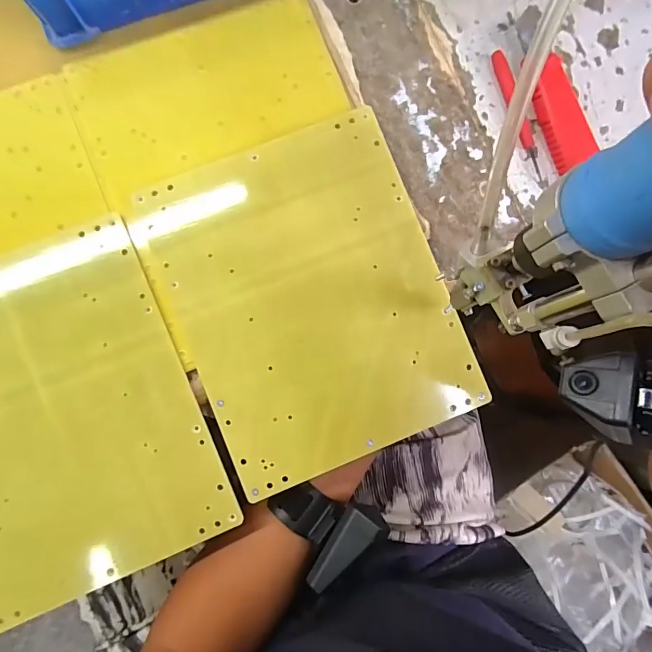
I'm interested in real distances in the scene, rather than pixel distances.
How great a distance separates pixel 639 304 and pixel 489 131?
0.23 m

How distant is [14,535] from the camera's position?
284 mm

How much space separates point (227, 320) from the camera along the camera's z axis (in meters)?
0.30

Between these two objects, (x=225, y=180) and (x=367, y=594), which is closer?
(x=225, y=180)

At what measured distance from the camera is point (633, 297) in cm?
14.6

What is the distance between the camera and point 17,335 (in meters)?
0.29

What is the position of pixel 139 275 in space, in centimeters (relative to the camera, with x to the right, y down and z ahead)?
(-13.7, -3.7, 29.4)

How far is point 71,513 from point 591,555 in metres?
0.73

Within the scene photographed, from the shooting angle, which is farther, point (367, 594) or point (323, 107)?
point (367, 594)

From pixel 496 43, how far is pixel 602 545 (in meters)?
0.73

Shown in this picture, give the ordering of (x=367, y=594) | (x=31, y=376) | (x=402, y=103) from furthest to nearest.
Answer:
1. (x=367, y=594)
2. (x=402, y=103)
3. (x=31, y=376)

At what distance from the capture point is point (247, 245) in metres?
0.30

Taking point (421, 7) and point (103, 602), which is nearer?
point (421, 7)

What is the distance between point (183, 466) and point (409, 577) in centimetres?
23.8

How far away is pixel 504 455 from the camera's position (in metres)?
0.64

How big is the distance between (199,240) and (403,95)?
0.20 meters

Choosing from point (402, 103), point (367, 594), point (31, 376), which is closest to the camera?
point (31, 376)

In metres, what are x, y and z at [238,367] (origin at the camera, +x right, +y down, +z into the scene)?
(-0.064, 0.030, 0.296)

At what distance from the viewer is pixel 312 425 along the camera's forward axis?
0.982 feet

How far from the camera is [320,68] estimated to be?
0.31m

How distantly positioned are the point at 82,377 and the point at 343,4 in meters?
0.35

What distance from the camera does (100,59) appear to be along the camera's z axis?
1.008 ft

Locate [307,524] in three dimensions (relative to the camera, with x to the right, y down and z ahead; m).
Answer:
(-0.015, 0.154, 0.312)
